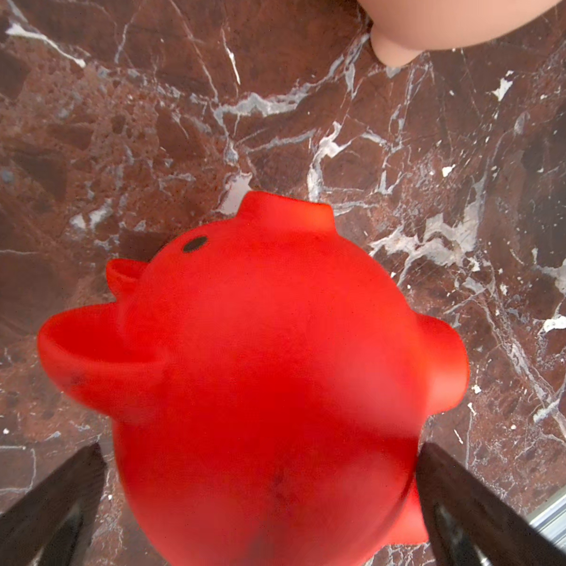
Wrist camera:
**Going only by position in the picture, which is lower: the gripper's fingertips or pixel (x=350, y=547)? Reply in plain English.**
In the picture, pixel (x=350, y=547) appears lower than the gripper's fingertips.

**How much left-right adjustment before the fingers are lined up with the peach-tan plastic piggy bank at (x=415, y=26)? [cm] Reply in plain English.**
The left/right gap between the gripper fingers and the peach-tan plastic piggy bank at (x=415, y=26) measures 5.7 cm right.

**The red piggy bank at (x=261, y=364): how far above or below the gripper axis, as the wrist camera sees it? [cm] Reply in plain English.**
To bring the jaws onto the red piggy bank at (x=261, y=364) vertically in the wrist view, the gripper should travel 3.9 cm up.

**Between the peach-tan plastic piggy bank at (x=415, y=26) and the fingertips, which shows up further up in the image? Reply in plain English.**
In the image, the peach-tan plastic piggy bank at (x=415, y=26) appears further up.

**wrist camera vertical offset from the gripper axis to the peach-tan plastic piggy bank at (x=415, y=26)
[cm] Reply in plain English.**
Relative to where the jaws point in the wrist view, the peach-tan plastic piggy bank at (x=415, y=26) is 11.3 cm up.

